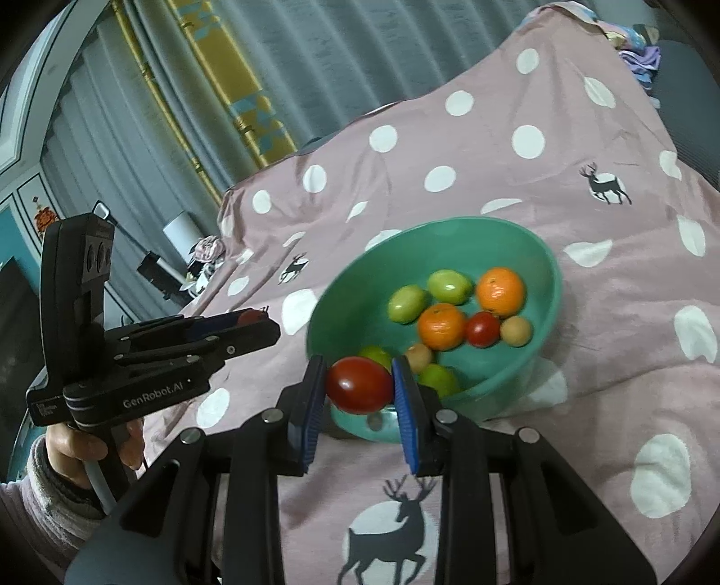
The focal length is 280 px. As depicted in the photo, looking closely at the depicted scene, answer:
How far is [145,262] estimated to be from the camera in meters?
1.193

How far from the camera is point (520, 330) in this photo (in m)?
0.195

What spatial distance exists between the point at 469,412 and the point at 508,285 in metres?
0.126

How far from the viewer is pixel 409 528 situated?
132 mm

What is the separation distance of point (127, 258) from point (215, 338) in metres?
2.263

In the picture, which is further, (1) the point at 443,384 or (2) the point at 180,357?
(1) the point at 443,384

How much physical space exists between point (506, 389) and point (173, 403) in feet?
0.554

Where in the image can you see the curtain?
(279,59)

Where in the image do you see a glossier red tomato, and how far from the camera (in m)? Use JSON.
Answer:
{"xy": [359, 385], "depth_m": 0.105}

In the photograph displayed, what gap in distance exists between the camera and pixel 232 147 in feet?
3.361

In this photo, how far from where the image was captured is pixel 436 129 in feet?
1.668

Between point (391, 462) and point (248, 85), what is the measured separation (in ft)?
4.325

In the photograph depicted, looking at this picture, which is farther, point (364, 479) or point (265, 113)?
point (265, 113)

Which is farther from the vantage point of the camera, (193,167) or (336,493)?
(193,167)

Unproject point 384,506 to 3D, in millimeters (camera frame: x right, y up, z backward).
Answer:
(16, -149, -152)

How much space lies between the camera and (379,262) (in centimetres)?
29.3

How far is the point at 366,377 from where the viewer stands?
0.107 meters

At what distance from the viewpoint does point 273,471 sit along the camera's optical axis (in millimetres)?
59

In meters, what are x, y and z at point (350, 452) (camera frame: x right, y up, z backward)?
(-0.008, -0.111, -0.171)
